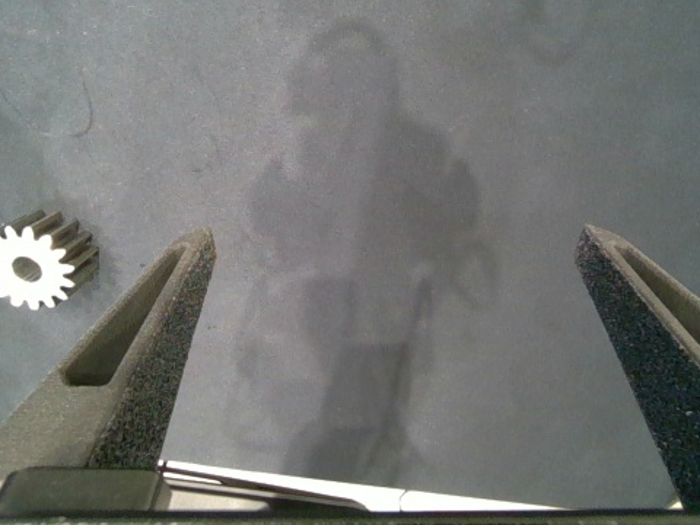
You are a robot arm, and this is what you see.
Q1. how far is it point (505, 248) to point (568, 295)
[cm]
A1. That's roughly 5.6 centimetres.

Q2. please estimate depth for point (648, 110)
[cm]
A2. Depth: 26.1 centimetres.

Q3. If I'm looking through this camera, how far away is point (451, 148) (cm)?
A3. About 26.7 centimetres from the camera.

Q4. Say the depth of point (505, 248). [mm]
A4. 292 millimetres, roughly.

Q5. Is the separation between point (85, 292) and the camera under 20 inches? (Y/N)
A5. Y

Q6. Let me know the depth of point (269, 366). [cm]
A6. Roughly 32.3 centimetres.

